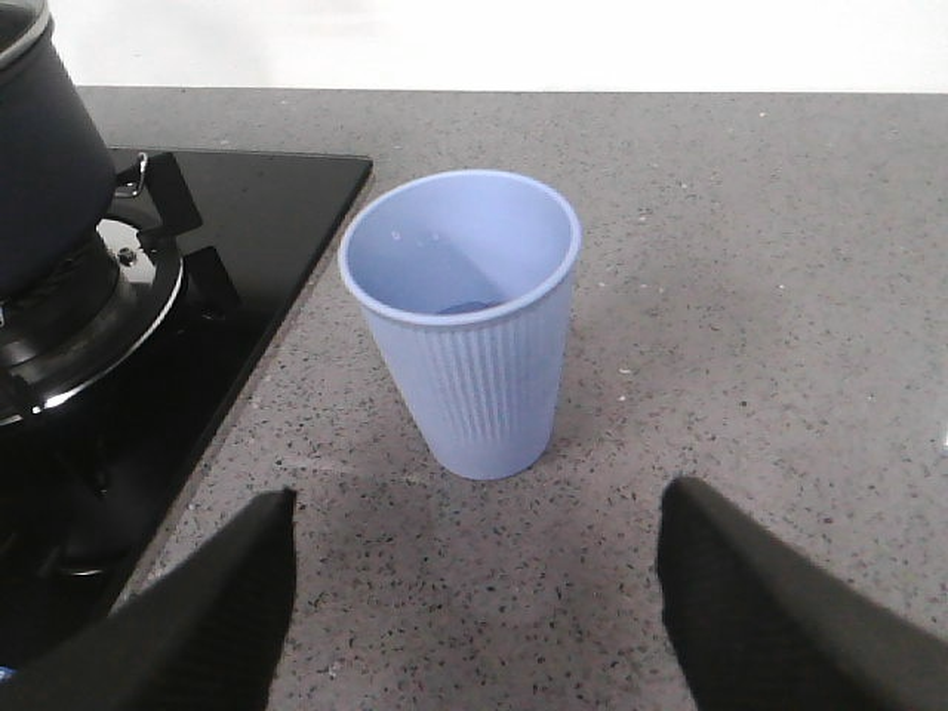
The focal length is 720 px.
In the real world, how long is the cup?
About 11.2 cm.
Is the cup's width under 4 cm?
No.
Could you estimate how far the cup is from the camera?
About 21.8 cm.
